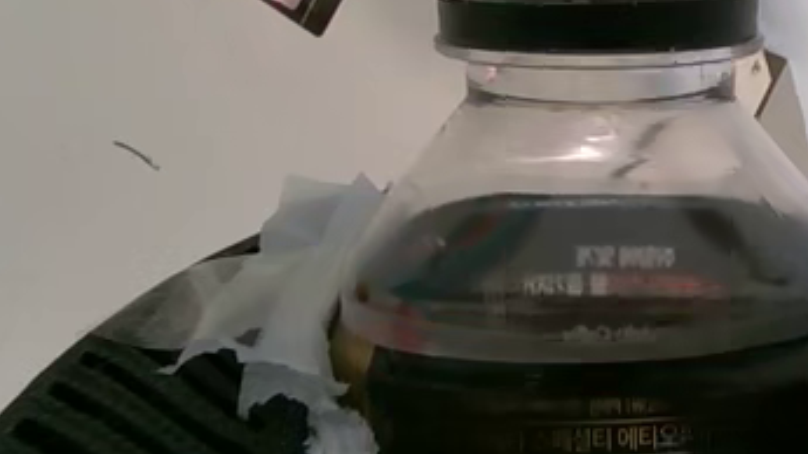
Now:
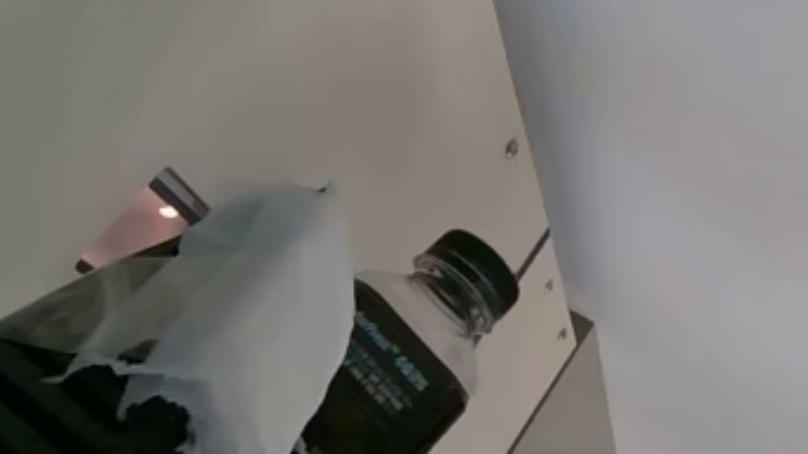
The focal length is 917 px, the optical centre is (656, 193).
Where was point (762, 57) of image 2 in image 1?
out of view
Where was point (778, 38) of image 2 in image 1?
out of view
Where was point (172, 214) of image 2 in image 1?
out of view
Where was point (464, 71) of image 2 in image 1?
out of view
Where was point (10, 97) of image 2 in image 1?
out of view
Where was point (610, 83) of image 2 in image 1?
out of view
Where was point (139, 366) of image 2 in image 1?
on the gripper
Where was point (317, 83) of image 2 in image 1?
out of view
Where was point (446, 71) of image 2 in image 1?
out of view
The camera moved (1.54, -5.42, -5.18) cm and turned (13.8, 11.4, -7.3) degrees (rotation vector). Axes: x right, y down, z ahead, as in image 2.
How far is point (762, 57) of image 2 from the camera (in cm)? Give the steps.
In image 1: out of view, so can't triangulate
Depth ≈ 52.6 cm
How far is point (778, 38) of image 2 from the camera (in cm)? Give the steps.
In image 1: out of view, so can't triangulate
Depth ≈ 50.7 cm
